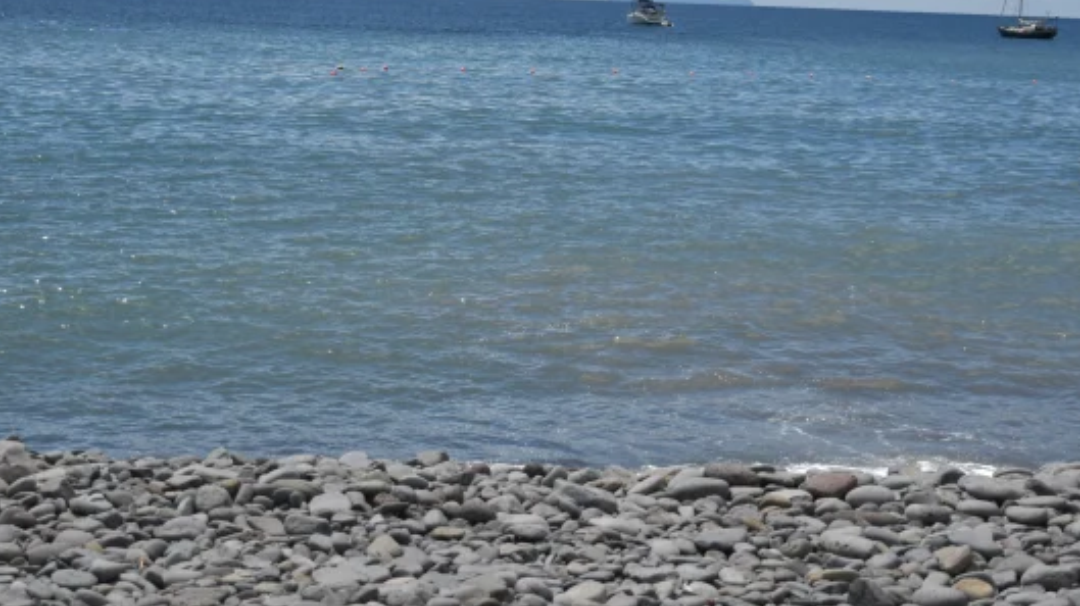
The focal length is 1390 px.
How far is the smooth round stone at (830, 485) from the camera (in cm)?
843.0
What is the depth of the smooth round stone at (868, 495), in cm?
828.1
